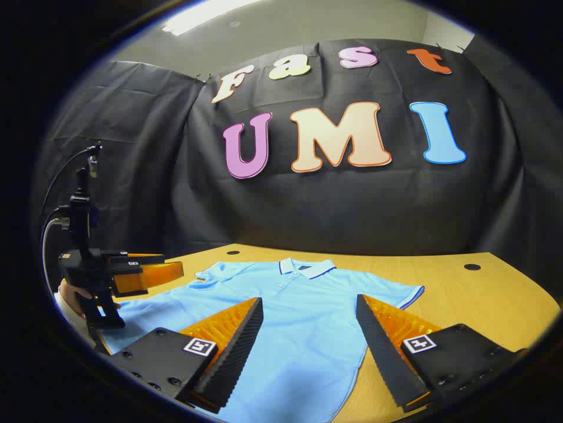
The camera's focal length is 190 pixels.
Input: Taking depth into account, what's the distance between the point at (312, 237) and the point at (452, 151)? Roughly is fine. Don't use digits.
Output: Six hundred forty-one millimetres
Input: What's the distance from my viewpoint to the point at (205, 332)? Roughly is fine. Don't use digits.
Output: Eighty-three millimetres
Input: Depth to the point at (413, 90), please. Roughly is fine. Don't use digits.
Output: Four hundred forty-nine millimetres
